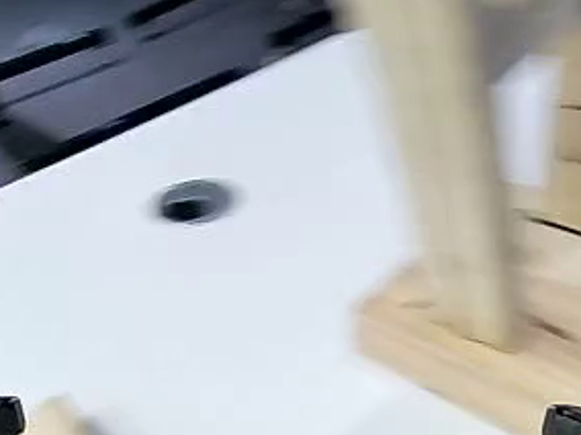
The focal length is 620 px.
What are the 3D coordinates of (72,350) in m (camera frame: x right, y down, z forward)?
(-0.107, 0.064, 0.300)

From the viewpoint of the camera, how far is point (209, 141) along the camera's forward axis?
47.7 centimetres

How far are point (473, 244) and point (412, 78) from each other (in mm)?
62

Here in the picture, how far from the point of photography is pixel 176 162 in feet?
1.497

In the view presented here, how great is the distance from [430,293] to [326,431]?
0.252 feet

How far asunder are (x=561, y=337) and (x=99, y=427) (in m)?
0.195

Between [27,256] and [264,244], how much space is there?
0.460ft

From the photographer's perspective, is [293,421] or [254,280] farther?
[254,280]

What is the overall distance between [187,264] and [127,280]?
0.034m

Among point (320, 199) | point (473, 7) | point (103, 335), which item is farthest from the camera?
point (320, 199)

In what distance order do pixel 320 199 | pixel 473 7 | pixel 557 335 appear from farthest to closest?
1. pixel 320 199
2. pixel 557 335
3. pixel 473 7

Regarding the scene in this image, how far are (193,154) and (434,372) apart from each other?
0.890ft

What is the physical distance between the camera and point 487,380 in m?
0.230

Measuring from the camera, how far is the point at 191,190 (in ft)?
1.381

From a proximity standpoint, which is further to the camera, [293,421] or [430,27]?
[293,421]

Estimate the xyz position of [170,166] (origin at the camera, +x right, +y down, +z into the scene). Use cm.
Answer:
(-8.3, -3.3, 45.1)

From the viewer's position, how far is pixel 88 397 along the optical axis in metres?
0.271

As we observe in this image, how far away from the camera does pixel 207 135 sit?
487 mm

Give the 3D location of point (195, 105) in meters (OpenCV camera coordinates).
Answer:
(-0.076, -0.086, 0.533)

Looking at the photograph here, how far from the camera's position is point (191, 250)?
363 millimetres

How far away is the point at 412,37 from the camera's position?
17.7cm

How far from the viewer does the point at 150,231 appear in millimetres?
384

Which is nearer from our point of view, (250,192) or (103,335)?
(103,335)
